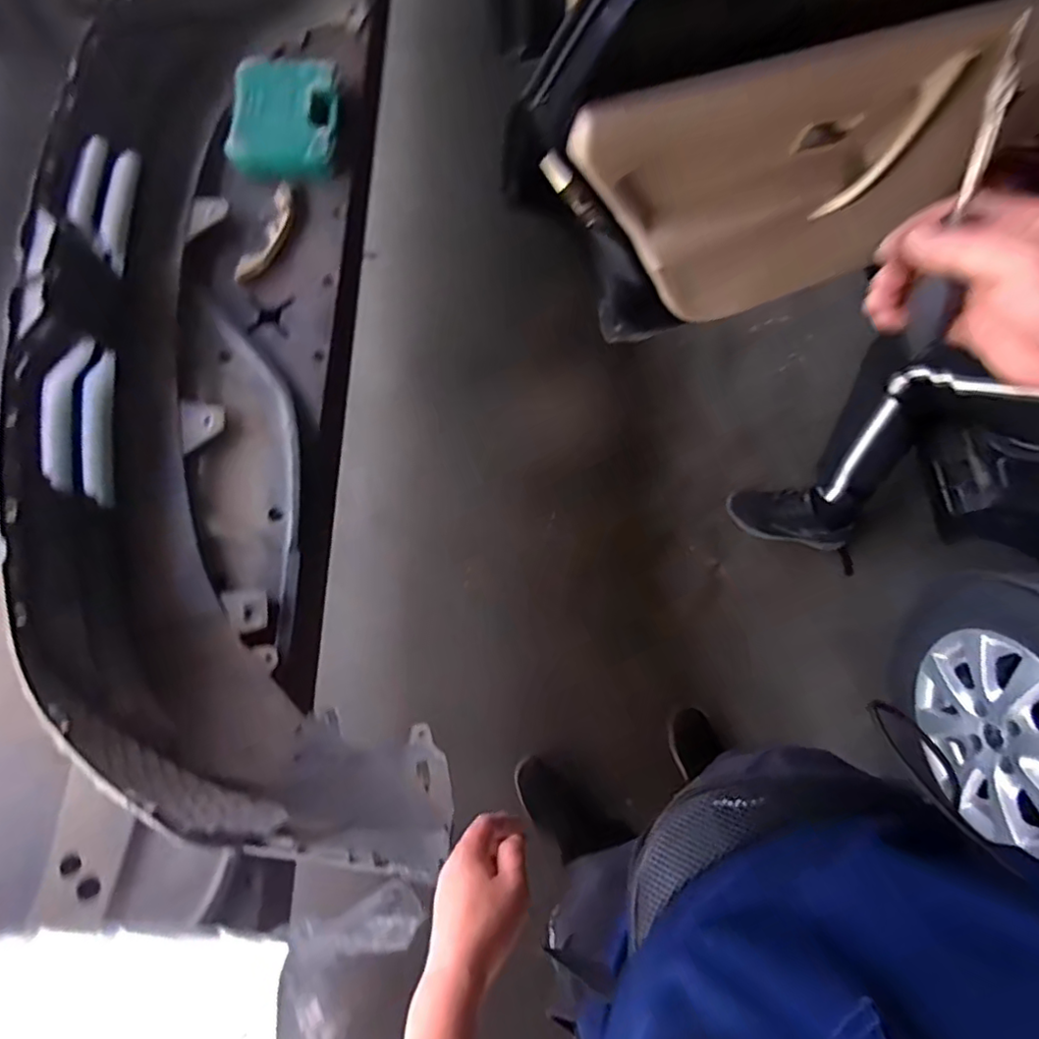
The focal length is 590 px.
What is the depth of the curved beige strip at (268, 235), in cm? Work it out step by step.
Edges: (291, 185), (241, 284)
Actual span ≈ 21.0 cm
Span in pixels = √((291 − 241)² + (284 − 185)²) = 111 px
Depth = focal length × actual span ÷ span in pixels = 590 × 21.0 ÷ 111 = 111.6 cm
